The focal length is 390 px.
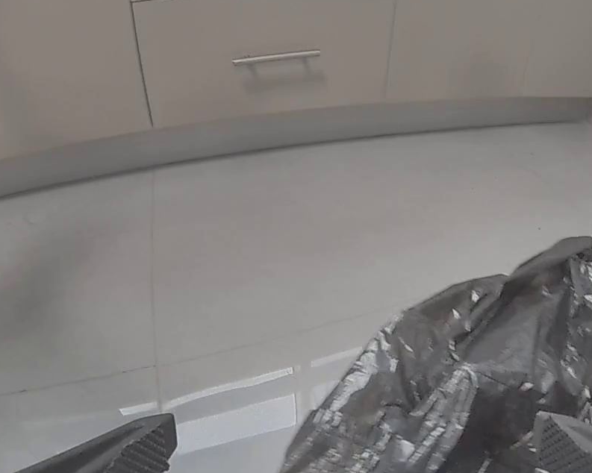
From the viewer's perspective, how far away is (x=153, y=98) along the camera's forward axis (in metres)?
0.64

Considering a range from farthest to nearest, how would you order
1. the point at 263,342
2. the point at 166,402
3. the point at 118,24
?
the point at 118,24 → the point at 263,342 → the point at 166,402

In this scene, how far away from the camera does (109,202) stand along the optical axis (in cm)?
70.6

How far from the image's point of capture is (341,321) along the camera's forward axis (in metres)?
0.50

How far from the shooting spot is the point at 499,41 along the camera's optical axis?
0.72 meters

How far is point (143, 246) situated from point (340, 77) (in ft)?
1.54

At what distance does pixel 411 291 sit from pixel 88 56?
2.062 ft

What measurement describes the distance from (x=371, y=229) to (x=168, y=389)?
0.40 meters

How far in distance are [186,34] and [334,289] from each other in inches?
18.60

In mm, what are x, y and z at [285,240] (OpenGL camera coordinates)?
(-17, -6, -620)

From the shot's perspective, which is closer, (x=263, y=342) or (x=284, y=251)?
(x=263, y=342)

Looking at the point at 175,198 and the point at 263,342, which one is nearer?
the point at 263,342

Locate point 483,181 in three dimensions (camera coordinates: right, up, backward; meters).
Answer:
(0.390, 0.116, -0.744)

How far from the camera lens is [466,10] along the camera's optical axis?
65.6cm

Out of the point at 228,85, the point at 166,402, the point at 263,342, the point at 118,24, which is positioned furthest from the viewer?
the point at 228,85

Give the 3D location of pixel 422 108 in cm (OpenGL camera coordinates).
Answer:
(29.7, 30.7, -85.7)

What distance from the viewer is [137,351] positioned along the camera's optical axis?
47.0cm

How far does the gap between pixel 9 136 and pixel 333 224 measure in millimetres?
601

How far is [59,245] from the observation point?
61.8 cm

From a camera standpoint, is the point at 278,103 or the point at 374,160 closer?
the point at 278,103

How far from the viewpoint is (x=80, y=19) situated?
1.716 feet

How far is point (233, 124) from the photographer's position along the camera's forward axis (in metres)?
0.77

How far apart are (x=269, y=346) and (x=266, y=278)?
11.4 cm
